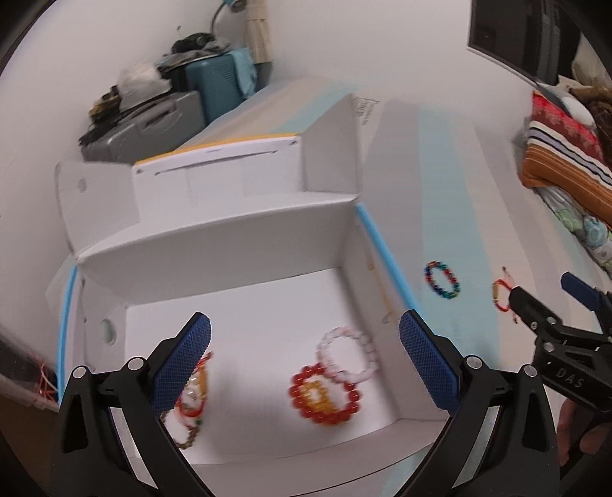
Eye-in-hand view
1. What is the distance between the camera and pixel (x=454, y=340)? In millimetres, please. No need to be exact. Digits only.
256
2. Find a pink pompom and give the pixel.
Pink pompom not found
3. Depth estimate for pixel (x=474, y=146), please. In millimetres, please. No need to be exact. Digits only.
684
